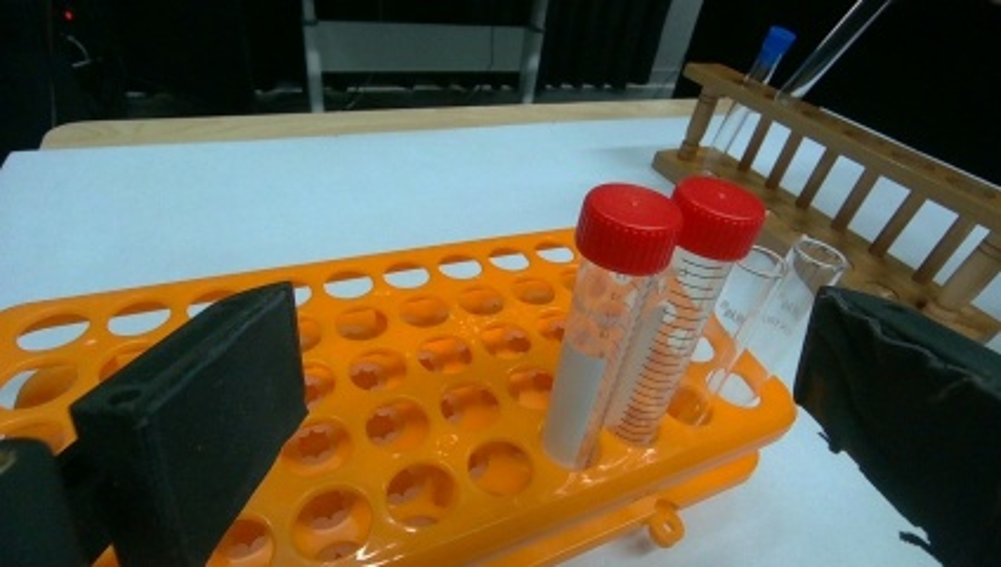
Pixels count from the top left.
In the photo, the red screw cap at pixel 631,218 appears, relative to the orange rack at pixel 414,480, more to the right.
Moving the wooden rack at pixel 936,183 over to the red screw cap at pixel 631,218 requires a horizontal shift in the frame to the left.
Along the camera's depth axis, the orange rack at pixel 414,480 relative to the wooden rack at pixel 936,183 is closer.
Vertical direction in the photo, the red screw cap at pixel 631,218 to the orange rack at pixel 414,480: down.
